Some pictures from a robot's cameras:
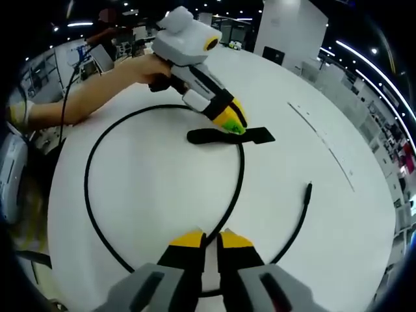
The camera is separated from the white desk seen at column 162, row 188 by 143mm.
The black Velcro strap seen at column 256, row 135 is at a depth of 210mm.
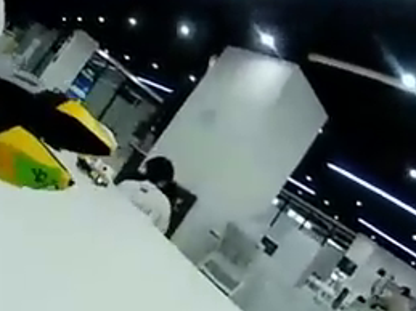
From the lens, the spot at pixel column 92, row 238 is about 867mm away.
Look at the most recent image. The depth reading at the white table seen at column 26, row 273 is 494mm.
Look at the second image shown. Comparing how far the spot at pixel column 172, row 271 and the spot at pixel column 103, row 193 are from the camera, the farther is the spot at pixel column 103, row 193.
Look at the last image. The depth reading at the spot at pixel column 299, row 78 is 3368mm.
